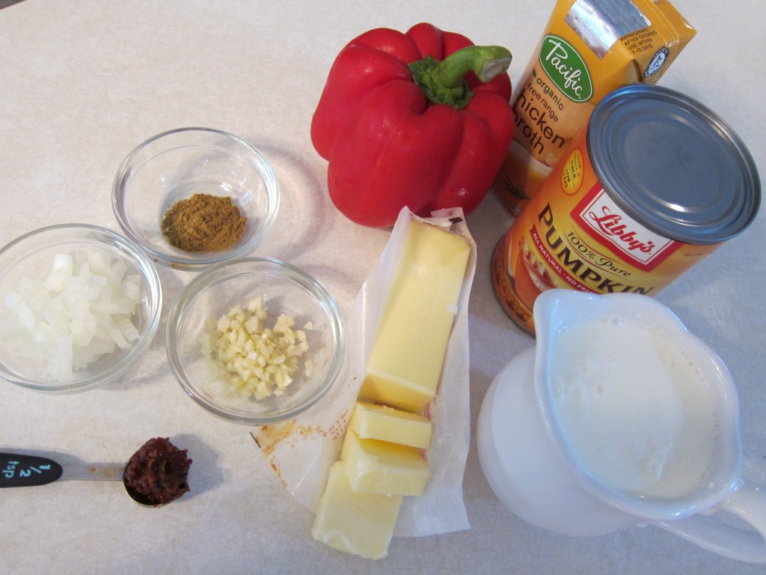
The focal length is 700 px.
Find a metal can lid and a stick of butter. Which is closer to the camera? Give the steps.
Metal can lid: at (672, 164), depth ≈ 28.1 cm
Stick of butter: at (417, 319), depth ≈ 31.8 cm
Depths: 28.1 < 31.8
Answer: metal can lid
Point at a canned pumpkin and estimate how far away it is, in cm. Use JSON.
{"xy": [629, 202], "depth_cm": 26.4}
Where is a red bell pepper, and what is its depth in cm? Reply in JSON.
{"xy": [412, 123], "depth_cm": 30.9}
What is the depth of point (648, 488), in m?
0.252
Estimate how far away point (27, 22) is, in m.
0.389
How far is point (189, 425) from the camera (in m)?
0.320
